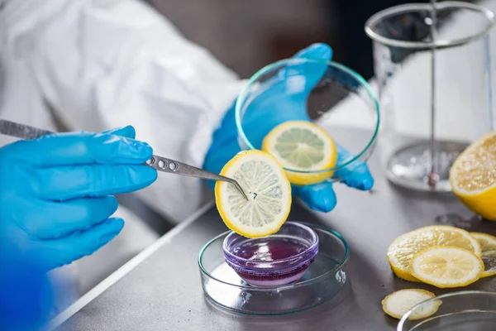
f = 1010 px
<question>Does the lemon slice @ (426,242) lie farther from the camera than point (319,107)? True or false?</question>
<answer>False.</answer>
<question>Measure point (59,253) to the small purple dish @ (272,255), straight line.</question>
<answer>5.6 inches.</answer>
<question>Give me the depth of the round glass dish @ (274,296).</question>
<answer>26.0 inches.</answer>
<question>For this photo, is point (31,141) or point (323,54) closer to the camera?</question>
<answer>Point (31,141).</answer>
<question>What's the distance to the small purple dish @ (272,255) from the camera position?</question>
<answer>26.9 inches.</answer>
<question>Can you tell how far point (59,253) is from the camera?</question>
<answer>25.7 inches.</answer>
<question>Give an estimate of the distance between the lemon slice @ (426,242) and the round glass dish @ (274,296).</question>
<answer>4.7 inches.</answer>
